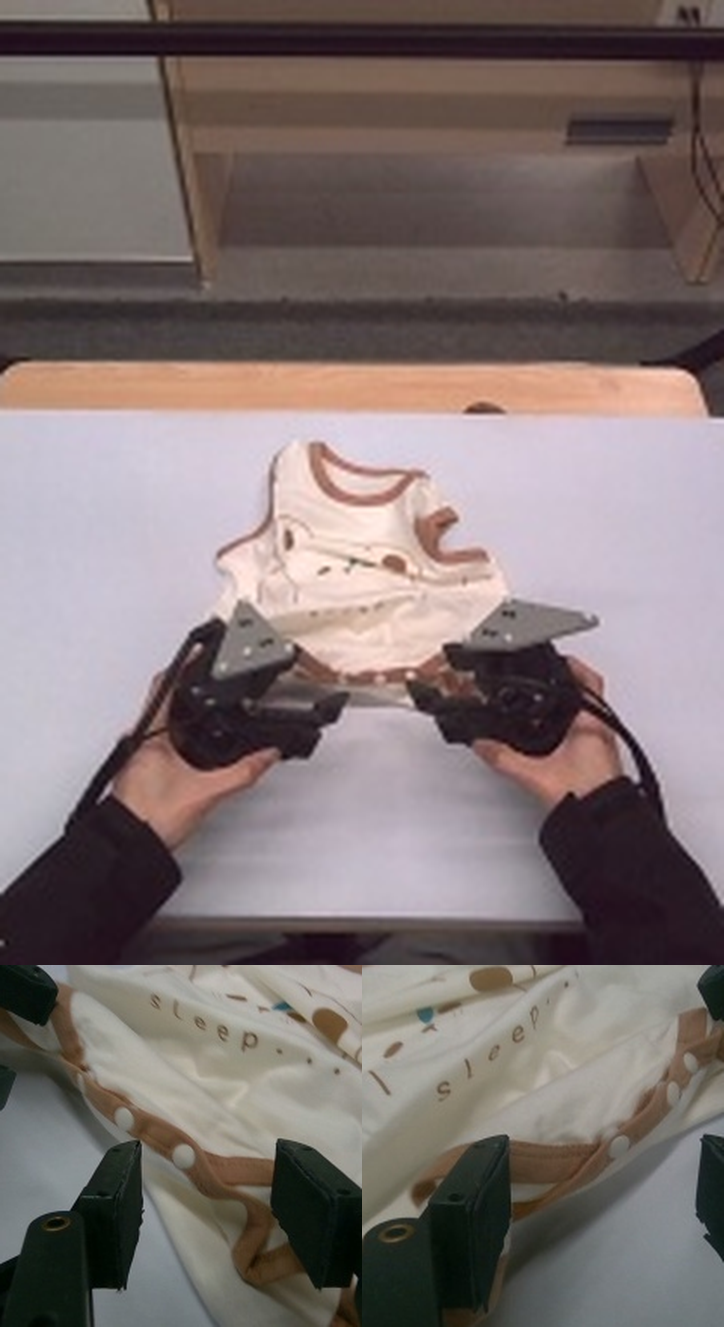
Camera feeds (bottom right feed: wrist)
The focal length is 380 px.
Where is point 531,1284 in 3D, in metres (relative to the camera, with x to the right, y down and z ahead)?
(-0.004, 0.047, 0.130)

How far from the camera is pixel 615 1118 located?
0.13 m

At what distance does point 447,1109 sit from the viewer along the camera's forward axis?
0.15 m

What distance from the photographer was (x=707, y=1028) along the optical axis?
0.16 m

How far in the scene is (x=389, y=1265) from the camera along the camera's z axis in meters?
0.06

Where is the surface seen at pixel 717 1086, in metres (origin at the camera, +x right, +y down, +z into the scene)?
(0.083, -0.028, 0.174)

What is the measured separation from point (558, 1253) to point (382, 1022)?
14.9 centimetres

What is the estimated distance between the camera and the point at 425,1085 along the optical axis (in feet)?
0.46

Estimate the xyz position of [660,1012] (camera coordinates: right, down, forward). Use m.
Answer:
(0.066, -0.075, 0.206)

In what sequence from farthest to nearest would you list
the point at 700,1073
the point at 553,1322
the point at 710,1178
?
the point at 700,1073 > the point at 553,1322 > the point at 710,1178

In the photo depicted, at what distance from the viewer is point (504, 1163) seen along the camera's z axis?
0.293ft

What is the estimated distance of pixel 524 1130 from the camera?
11.2 centimetres

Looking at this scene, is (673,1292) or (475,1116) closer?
(673,1292)

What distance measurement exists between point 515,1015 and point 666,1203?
0.10 m

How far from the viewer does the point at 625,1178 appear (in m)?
0.15

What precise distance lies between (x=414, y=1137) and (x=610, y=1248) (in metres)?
0.08

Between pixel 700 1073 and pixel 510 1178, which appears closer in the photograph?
pixel 510 1178

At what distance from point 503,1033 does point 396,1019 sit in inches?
2.87

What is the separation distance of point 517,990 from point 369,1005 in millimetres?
78

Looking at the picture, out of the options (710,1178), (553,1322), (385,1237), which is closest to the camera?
(385,1237)

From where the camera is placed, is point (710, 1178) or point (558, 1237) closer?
point (710, 1178)

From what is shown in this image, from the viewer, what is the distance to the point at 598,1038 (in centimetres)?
19.4
